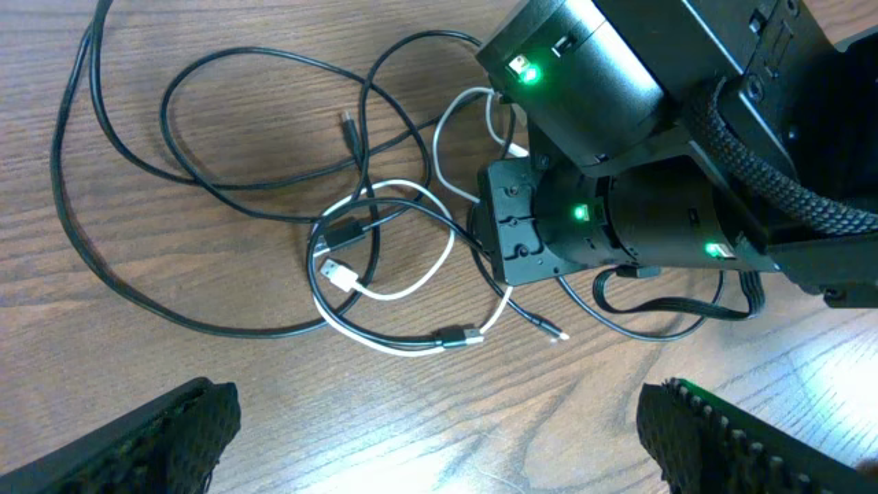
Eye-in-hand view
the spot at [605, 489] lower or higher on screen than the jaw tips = lower
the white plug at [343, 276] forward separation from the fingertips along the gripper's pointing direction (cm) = 20.3
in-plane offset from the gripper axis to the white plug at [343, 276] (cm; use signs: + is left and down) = 6.9, 8.5
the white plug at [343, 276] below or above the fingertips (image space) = above
